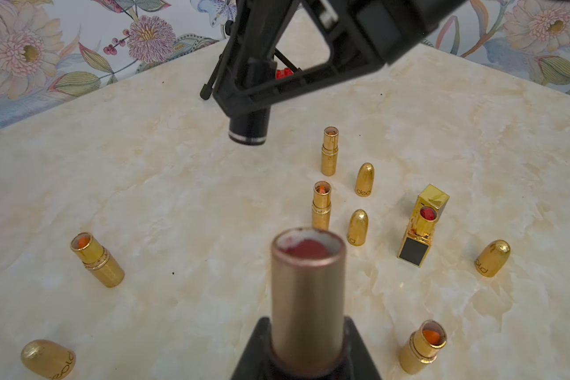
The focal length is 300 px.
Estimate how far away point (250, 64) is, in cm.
14.1
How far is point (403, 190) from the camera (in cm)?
35.2
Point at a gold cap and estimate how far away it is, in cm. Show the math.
Location: (365, 181)
Opposite edges: (361, 196), (368, 162)
Apparent size = sqrt((368 - 361)**2 + (196 - 162)**2) = 35 px
Physical size ~ 3.9 cm
Depth = focal length * physical size / apparent size = 300 * 3.9 / 35 = 33.4 cm
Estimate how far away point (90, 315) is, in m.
0.26
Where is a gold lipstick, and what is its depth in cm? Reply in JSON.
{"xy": [96, 259], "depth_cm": 24.7}
